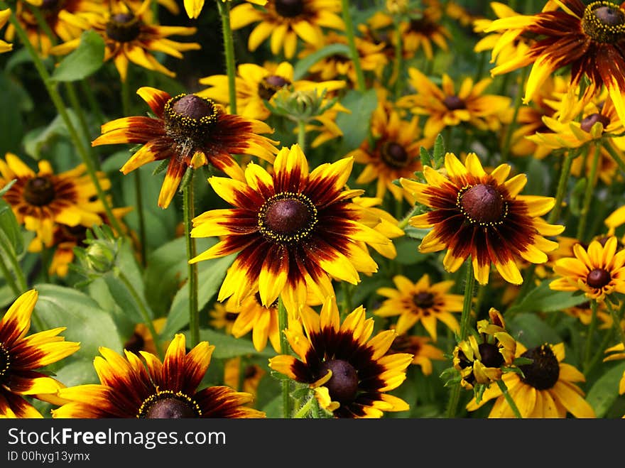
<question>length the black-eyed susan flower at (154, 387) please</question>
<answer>About 2.8 in</answer>
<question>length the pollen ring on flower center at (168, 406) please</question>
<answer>About 0.9 in</answer>
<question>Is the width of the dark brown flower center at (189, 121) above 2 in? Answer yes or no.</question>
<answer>No</answer>
